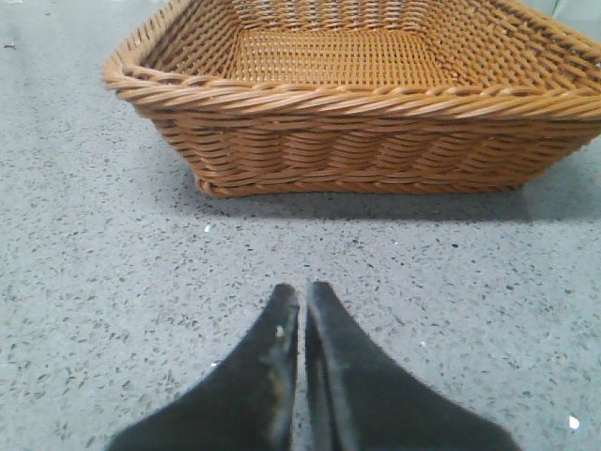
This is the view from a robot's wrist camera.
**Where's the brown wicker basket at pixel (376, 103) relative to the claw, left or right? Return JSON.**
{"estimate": "right"}

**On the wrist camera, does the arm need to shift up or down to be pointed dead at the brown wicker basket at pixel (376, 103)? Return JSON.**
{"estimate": "up"}

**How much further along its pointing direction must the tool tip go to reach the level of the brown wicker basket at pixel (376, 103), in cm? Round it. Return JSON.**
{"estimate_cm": 8}

